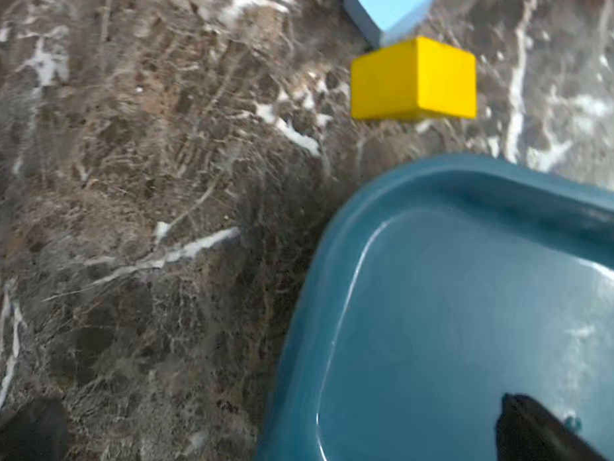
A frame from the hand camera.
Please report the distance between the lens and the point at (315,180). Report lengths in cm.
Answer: about 22.1 cm
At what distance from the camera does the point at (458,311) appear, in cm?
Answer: about 21.5 cm
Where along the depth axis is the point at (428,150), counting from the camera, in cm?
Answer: about 21.5 cm
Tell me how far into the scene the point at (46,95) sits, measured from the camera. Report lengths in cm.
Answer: about 23.4 cm
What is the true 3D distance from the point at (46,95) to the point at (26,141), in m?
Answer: about 0.027 m
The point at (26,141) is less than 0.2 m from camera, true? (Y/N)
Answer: N
